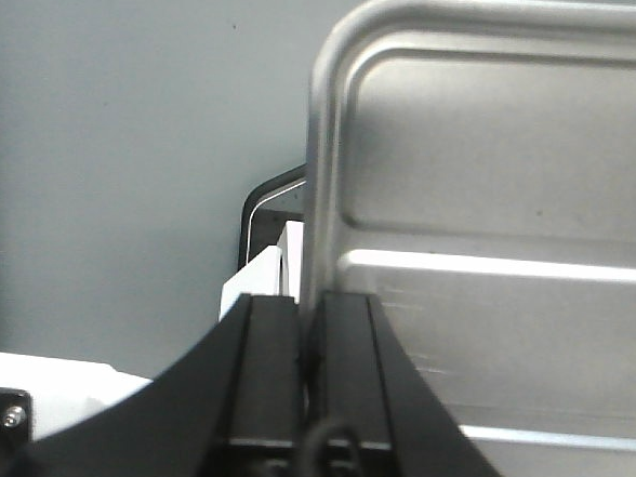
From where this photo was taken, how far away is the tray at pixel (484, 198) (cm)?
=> It's about 11.4 cm away.
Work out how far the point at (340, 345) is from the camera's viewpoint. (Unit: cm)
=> Depth: 9.7 cm.
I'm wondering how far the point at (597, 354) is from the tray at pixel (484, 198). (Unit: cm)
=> That's roughly 4.7 cm.
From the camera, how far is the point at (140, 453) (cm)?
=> It's about 6.4 cm away.
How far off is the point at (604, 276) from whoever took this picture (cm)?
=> The point at (604, 276) sits about 12.1 cm away.
